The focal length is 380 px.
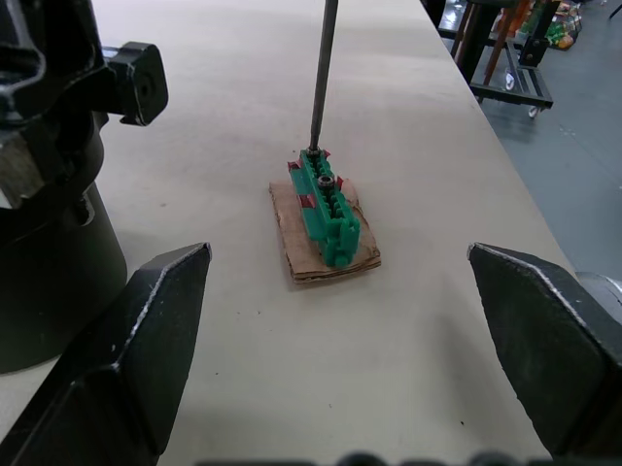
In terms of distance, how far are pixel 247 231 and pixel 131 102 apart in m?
0.064

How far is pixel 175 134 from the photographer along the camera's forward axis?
6.57 inches

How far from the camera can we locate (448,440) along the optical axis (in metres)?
0.084

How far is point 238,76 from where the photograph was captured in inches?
8.51

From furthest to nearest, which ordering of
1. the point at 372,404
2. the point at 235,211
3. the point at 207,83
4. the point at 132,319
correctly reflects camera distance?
1. the point at 207,83
2. the point at 235,211
3. the point at 372,404
4. the point at 132,319

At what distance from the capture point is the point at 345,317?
10.5cm

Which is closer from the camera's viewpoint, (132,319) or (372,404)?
(132,319)

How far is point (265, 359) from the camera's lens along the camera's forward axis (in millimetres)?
95

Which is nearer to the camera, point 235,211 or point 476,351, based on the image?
point 476,351

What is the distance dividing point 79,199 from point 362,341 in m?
0.073

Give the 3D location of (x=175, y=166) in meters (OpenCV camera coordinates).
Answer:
(-0.053, -0.025, 0.150)

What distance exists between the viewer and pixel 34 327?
0.082m

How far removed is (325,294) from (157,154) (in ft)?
0.306

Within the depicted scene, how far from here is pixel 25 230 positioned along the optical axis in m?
0.066

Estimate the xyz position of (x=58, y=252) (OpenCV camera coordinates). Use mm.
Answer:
(-50, 5, 76)

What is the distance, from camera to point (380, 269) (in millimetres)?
118

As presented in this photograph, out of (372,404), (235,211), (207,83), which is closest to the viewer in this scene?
(372,404)

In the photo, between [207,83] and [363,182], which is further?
[207,83]

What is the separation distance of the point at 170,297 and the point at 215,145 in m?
0.101

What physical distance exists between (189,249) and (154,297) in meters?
0.029

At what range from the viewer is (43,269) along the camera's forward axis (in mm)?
75

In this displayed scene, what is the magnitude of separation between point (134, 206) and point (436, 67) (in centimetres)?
20.9

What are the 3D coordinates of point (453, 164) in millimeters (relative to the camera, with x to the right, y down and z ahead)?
(61, -28, 165)
